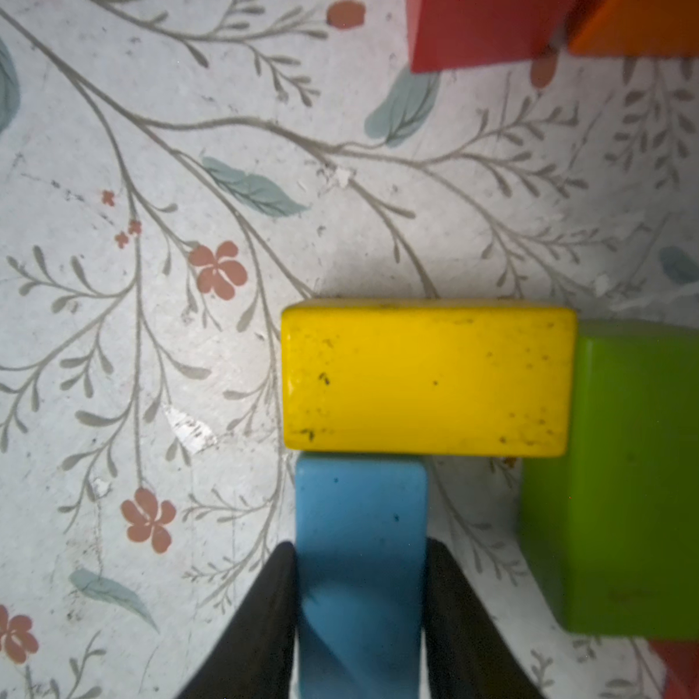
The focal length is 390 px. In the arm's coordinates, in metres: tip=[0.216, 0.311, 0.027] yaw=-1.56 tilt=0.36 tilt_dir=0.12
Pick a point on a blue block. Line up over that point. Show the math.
Blue block: at (360, 508)
Spot straight below the gripper: (365, 566)
Gap right in the image ≈ -0.001 m
Gap up in the image ≈ 0.019 m
Image right, in the arm's axes = (cos(yaw), sin(yaw)) = (cos(-1.56), sin(-1.56)) = (0.011, -1.000)
Image up, in the arm's axes = (-sin(yaw), cos(yaw)) = (1.000, 0.011)
Move = gap right × image right + gap up × image up = -0.001 × (0.011, -1.000) + 0.019 × (1.000, 0.011) = (0.019, 0.001) m
New position = tip + move = (0.216, 0.311) + (0.019, 0.001) = (0.235, 0.312) m
Distance to move = √(0.019² + 0.001²) = 0.019 m
Lined up to begin with (within 0.02 m)? 0.019 < 0.02, so yes
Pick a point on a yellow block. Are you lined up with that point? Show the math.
Yellow block: at (426, 378)
Spot straight below the gripper: (365, 566)
Gap right in the image ≈ 0.012 m
Gap up in the image ≈ 0.046 m
Image right, in the arm's axes = (cos(yaw), sin(yaw)) = (cos(-1.56), sin(-1.56)) = (0.011, -1.000)
Image up, in the arm's axes = (-sin(yaw), cos(yaw)) = (1.000, 0.011)
Move = gap right × image right + gap up × image up = 0.012 × (0.011, -1.000) + 0.046 × (1.000, 0.011) = (0.046, -0.011) m
New position = tip + move = (0.216, 0.311) + (0.046, -0.011) = (0.262, 0.300) m
Distance to move = √(0.046² + (-0.011)²) = 0.047 m
Lined up (within 0.02 m)? 0.047 ≥ 0.02, so no
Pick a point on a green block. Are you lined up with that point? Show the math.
Green block: at (633, 484)
Spot straight below the gripper: (365, 566)
Gap right in the image ≈ 0.053 m
Gap up in the image ≈ 0.026 m
Image right, in the arm's axes = (cos(yaw), sin(yaw)) = (cos(-1.56), sin(-1.56)) = (0.011, -1.000)
Image up, in the arm's axes = (-sin(yaw), cos(yaw)) = (1.000, 0.011)
Move = gap right × image right + gap up × image up = 0.053 × (0.011, -1.000) + 0.026 × (1.000, 0.011) = (0.027, -0.053) m
New position = tip + move = (0.216, 0.311) + (0.027, -0.053) = (0.243, 0.258) m
Distance to move = √(0.027² + (-0.053)²) = 0.059 m
Lined up (within 0.02 m)? 0.059 ≥ 0.02, so no
